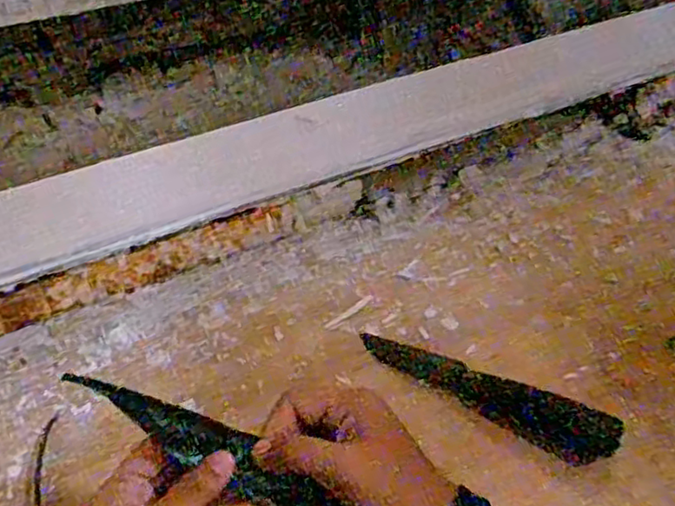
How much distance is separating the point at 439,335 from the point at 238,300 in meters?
0.173

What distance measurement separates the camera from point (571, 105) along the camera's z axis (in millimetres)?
742

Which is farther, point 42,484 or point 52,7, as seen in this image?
point 52,7

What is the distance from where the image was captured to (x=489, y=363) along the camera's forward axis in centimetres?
51.9

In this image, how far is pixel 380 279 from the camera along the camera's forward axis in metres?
0.595

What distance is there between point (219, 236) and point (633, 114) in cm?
47.3

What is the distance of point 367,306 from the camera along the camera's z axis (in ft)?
1.871

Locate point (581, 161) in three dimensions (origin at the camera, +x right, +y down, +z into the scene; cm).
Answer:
(25.8, -9.7, 71.5)

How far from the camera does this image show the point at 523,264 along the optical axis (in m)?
0.610

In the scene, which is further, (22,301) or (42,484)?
(22,301)

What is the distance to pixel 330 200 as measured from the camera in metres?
0.622

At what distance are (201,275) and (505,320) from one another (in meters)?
0.266

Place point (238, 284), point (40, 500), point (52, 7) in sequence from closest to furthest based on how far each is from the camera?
point (40, 500) < point (238, 284) < point (52, 7)

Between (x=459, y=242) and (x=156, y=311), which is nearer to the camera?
(x=156, y=311)

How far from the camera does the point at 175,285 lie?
1.934 feet

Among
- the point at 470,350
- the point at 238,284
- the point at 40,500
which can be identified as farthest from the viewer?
the point at 238,284

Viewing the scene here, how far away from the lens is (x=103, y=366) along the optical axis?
0.523m

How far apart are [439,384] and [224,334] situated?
178 millimetres

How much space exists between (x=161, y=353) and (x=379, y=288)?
191 mm

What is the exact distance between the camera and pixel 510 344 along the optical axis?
53.7 centimetres

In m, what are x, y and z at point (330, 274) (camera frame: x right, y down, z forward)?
(-0.006, 0.019, 0.597)

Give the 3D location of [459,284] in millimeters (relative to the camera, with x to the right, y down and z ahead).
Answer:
(107, 28, 593)

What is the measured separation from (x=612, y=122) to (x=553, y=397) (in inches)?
15.03
